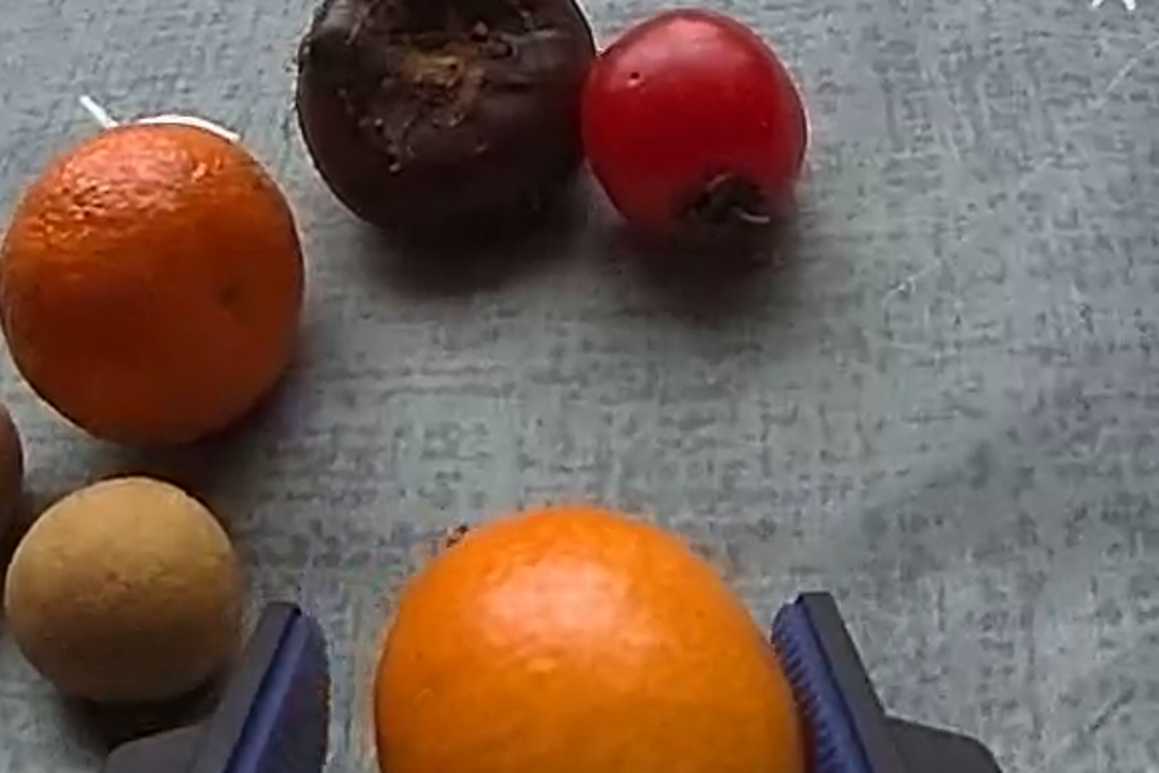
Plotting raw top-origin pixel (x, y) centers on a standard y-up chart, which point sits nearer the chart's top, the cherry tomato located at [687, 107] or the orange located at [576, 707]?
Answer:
The orange
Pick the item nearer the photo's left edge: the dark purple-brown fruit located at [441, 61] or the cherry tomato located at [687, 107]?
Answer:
The dark purple-brown fruit
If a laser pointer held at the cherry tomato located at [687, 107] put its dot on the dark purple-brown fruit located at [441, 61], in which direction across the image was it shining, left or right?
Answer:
Left
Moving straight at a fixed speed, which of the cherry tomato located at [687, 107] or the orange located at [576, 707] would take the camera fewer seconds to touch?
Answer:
The orange
